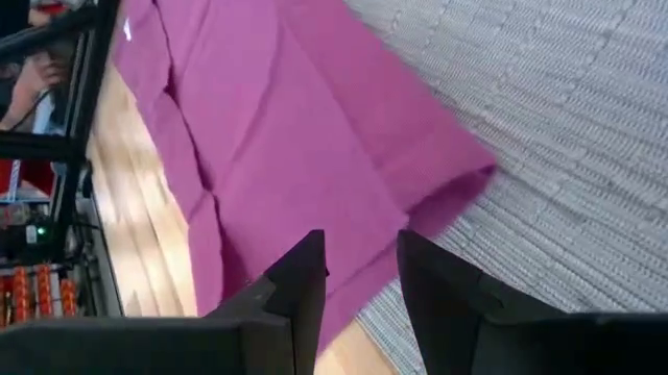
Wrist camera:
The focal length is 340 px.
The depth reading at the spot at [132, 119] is 390 mm.
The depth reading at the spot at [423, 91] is 137 mm.
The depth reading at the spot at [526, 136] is 112 mm.
